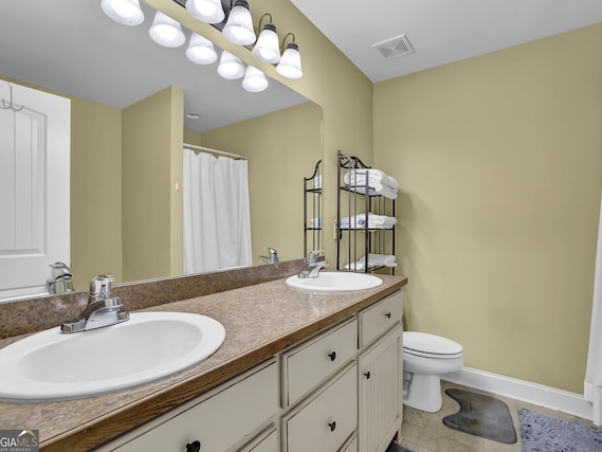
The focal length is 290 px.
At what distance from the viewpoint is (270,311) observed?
0.96 m

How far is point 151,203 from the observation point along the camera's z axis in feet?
3.57

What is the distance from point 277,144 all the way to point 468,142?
146 cm

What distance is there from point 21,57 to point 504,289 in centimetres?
263

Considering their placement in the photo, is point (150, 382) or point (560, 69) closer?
point (150, 382)

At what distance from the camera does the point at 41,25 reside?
848 millimetres

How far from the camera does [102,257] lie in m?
0.96

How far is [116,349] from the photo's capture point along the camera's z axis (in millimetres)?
781

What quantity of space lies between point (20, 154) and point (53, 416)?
0.70 m

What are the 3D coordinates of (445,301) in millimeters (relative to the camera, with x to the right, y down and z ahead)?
(1111, 575, 2215)

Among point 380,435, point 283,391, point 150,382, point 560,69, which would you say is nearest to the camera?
point 150,382

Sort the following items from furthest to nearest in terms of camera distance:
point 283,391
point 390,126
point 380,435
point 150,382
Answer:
point 390,126
point 380,435
point 283,391
point 150,382

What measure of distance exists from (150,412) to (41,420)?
135 millimetres

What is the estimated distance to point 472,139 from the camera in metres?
2.12

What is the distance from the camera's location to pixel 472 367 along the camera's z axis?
2.10 meters

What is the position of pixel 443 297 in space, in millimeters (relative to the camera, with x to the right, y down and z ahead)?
(1099, 552, 2223)

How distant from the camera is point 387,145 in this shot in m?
2.49

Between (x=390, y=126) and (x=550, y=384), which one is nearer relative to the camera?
(x=550, y=384)

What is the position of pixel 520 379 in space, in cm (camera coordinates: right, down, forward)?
(148, 104, 194)

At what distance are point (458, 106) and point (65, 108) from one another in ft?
7.70

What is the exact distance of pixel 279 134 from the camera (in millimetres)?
1670

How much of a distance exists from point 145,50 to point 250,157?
1.93 feet

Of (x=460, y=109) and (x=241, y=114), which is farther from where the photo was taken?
(x=460, y=109)
